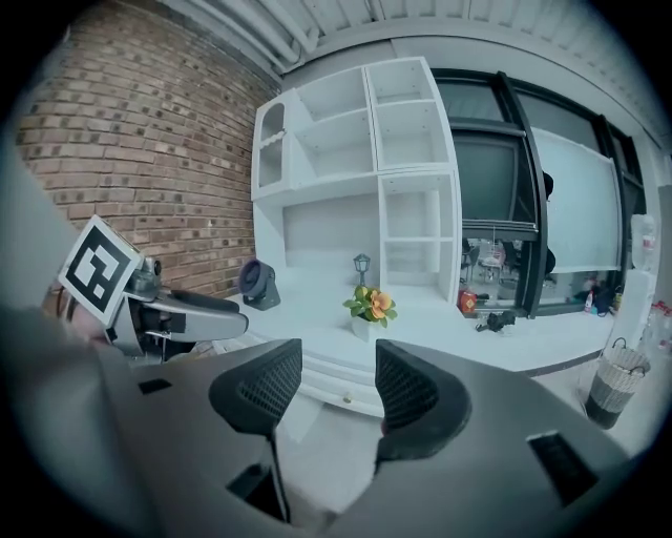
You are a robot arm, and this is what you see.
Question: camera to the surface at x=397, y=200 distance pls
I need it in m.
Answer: 0.810 m

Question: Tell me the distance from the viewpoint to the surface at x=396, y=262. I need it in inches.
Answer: 34.9 in

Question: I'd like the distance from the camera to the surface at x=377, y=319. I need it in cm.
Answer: 33.2 cm

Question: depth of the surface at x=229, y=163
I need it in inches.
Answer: 29.8 in

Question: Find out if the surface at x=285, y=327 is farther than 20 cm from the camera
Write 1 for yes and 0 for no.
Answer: 1

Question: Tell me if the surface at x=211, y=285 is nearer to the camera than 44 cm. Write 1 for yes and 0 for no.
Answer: 0

